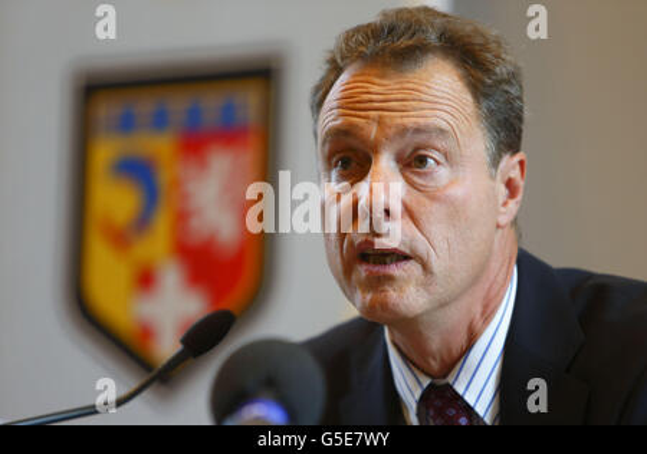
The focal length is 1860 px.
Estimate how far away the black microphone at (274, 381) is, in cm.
143.3
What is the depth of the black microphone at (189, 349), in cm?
134.2
